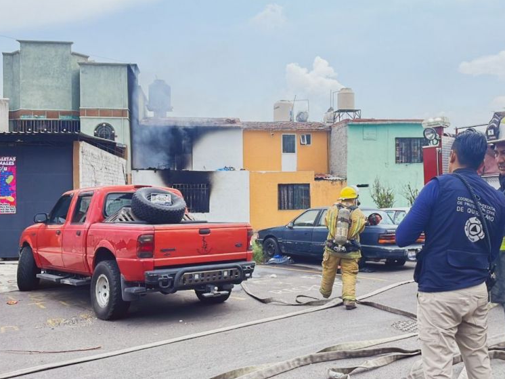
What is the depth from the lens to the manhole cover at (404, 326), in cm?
569.5
